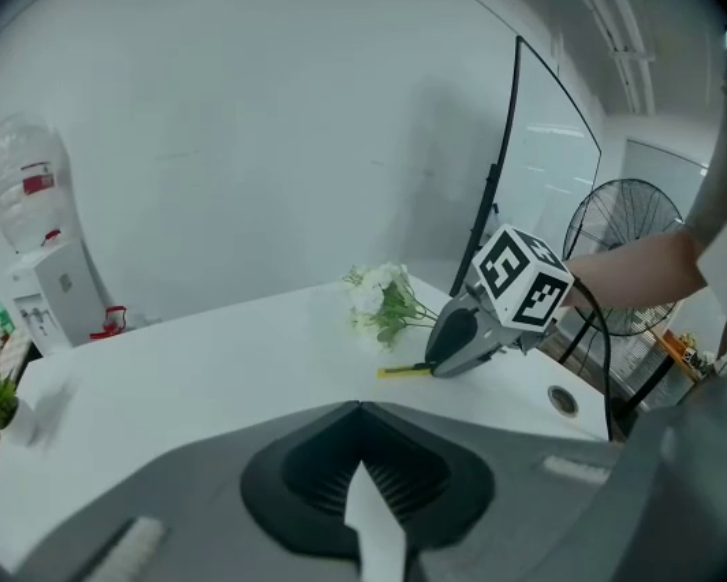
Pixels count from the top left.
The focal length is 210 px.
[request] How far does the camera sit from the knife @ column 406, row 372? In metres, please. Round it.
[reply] Around 0.28 metres.
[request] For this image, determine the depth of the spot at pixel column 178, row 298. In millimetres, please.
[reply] Around 716 millimetres.
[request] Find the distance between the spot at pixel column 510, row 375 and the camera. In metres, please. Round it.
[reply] Around 0.30 metres.
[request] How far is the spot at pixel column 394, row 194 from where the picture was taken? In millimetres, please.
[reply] Around 847 millimetres.
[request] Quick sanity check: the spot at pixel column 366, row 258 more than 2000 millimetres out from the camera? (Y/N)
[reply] N.
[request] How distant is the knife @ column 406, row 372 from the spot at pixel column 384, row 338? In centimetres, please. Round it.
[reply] Around 6 centimetres.
